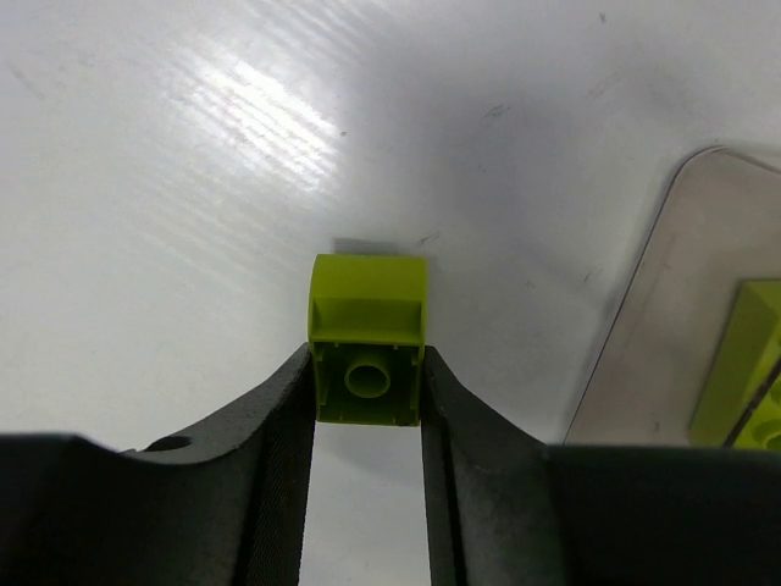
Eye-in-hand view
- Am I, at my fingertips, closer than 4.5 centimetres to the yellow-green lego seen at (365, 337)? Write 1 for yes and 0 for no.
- 1
